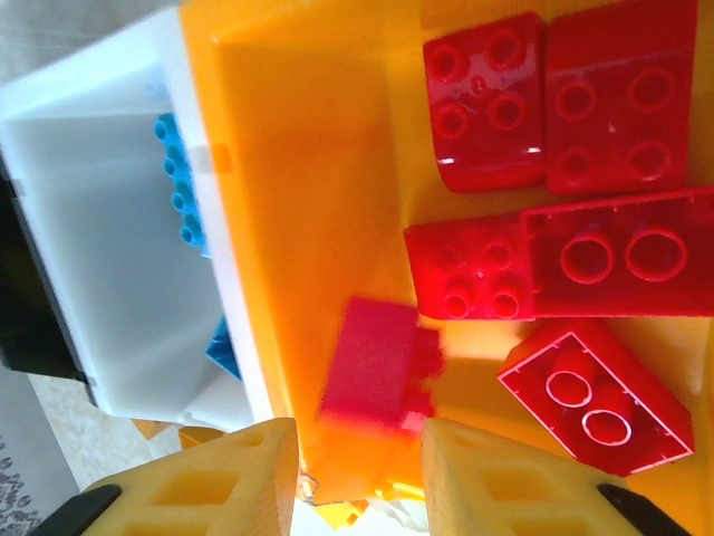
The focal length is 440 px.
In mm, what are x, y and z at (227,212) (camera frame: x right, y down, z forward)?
(-33, -15, 112)

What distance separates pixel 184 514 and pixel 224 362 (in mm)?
135

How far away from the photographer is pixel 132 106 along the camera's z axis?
0.597ft

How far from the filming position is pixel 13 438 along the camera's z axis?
1.838 feet

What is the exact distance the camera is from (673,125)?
10.4cm

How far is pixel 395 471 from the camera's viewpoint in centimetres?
16.4

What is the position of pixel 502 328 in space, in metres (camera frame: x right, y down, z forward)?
(0.054, 0.021, 0.164)

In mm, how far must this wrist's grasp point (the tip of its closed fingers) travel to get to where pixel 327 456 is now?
53

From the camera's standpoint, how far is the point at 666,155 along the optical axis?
10.6 cm

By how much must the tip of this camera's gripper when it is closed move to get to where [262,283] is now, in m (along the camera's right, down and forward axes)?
(-0.025, -0.033, 0.022)

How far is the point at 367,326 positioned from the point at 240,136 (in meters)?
0.069

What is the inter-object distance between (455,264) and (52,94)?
146 mm

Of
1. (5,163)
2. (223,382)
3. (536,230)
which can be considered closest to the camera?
(536,230)

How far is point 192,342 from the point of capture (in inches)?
9.28

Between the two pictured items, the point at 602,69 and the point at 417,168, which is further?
the point at 417,168

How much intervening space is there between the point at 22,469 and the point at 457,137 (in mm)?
705

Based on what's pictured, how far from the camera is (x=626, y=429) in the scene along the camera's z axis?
0.434 feet

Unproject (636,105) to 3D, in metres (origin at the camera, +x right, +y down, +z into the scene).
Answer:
(0.068, -0.041, 0.106)

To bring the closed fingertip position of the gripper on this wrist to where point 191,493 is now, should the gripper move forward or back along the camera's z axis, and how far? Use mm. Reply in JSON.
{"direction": "back", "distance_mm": 23}

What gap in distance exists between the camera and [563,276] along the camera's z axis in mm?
127

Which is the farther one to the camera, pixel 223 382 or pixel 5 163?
pixel 223 382

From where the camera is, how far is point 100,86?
0.134 m

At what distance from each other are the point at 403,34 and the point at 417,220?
0.214 ft

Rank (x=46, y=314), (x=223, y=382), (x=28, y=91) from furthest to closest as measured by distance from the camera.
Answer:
1. (x=46, y=314)
2. (x=223, y=382)
3. (x=28, y=91)

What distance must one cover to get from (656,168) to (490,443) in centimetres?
8.2

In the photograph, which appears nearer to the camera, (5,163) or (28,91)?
(28,91)

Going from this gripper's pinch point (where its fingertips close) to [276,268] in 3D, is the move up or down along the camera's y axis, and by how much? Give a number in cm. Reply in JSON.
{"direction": "up", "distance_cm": 3.6}
